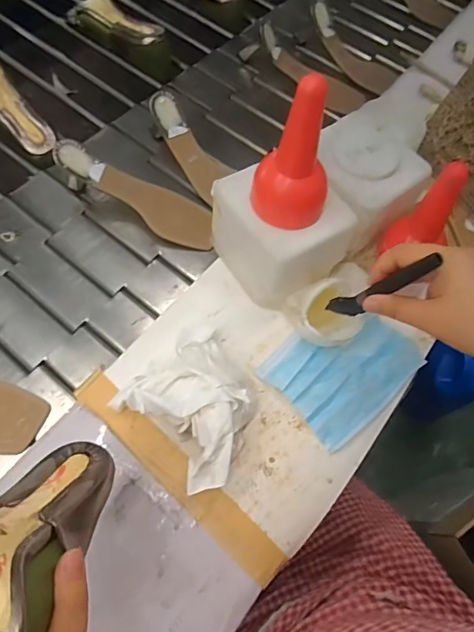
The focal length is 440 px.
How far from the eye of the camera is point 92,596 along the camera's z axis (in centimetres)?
38.5

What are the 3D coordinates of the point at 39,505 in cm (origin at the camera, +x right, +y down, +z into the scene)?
(-12.5, 12.0, 29.0)

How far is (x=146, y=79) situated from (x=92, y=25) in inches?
4.55

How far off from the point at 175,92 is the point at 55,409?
53.1 cm

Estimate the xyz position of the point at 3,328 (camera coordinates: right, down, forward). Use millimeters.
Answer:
(-275, 15, 534)

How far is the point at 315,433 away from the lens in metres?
0.444

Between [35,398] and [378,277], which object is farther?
[35,398]

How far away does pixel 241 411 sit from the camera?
0.406m

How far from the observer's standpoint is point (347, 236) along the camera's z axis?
449mm

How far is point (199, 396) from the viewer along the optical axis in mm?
403

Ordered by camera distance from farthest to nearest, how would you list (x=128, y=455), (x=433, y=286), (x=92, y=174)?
1. (x=92, y=174)
2. (x=128, y=455)
3. (x=433, y=286)

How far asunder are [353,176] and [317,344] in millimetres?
179

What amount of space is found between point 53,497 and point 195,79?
0.684m

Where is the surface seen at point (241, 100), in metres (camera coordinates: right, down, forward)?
(0.008, -0.354, 0.718)

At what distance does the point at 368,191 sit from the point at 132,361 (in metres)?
0.300

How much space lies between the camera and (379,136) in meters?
0.471

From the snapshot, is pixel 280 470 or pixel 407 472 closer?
pixel 280 470

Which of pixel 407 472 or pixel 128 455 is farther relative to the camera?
pixel 407 472

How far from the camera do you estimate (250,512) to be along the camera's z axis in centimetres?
41.6

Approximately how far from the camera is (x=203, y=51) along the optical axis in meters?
0.761

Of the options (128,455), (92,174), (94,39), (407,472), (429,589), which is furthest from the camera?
(407,472)

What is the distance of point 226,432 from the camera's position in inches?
15.46

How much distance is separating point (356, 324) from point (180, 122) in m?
0.383
